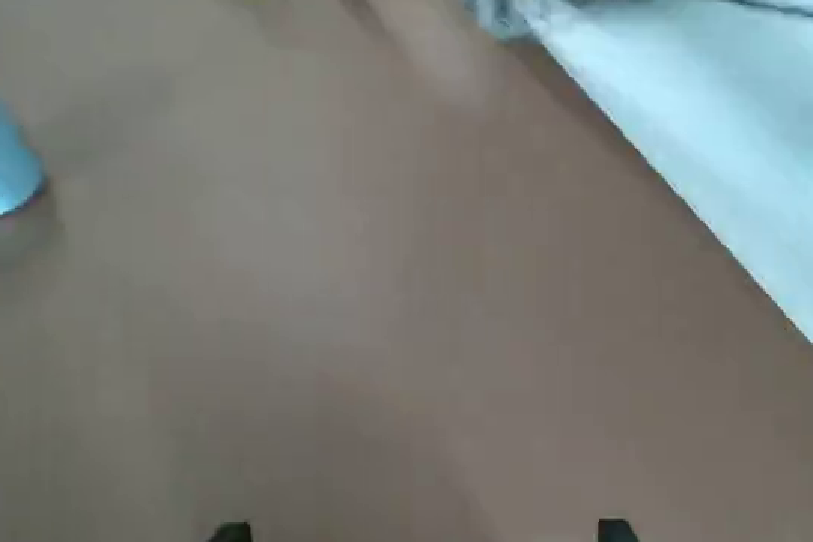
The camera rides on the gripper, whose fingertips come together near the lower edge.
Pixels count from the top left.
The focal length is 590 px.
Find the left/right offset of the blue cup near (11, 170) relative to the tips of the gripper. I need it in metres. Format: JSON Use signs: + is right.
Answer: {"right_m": -0.307}
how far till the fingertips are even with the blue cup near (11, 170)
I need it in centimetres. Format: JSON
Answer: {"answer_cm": 26.3}
